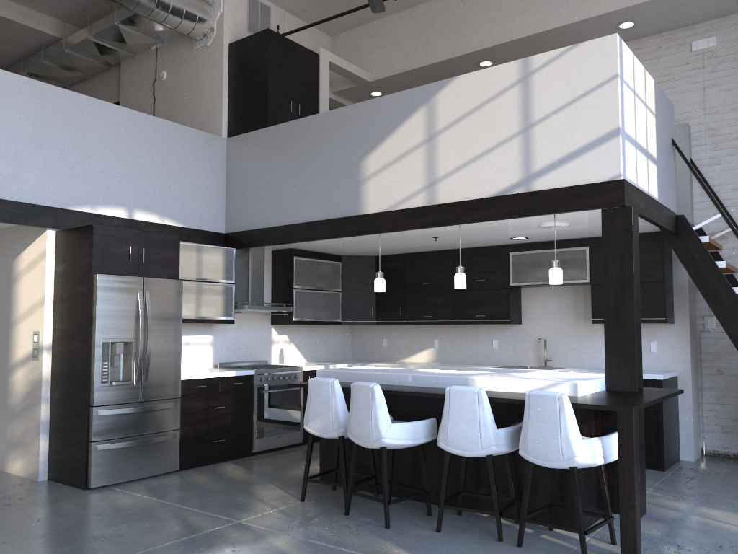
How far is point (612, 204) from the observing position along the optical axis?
4.66m

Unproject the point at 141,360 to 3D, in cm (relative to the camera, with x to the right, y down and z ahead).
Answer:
(-197, 63, 553)

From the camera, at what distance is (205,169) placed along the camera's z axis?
7.08m

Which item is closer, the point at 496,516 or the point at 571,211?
the point at 496,516

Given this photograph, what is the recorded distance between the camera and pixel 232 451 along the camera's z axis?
6383 mm

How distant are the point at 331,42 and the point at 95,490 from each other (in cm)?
657

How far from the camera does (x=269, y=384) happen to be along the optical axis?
682 cm

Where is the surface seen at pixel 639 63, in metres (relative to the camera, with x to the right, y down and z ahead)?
(2.22, -1.82, 5.23)

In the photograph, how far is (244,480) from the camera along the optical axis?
219 inches

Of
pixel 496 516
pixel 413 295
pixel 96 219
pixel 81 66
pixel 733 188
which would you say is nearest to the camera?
pixel 496 516

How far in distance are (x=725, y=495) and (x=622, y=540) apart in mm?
2033

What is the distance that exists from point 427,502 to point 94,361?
2.91m

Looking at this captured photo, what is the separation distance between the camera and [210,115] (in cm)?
749

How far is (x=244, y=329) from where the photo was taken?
746 centimetres

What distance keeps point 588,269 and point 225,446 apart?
415 centimetres

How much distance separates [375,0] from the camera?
255 inches

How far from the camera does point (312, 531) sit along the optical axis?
163 inches

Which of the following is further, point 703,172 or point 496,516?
point 703,172

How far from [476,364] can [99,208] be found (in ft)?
14.8

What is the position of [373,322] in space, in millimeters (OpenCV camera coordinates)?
(61, 471, 8385)

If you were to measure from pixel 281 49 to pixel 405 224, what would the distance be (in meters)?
2.90

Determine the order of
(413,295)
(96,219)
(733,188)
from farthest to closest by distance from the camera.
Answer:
(413,295) > (733,188) > (96,219)

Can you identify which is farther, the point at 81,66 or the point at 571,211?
the point at 81,66
